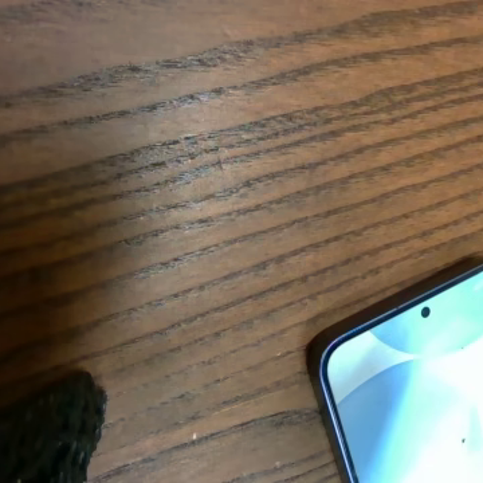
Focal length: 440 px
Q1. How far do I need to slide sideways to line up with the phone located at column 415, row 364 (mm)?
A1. 33 millimetres right.

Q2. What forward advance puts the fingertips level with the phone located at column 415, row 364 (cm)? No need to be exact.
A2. ~3 centimetres.

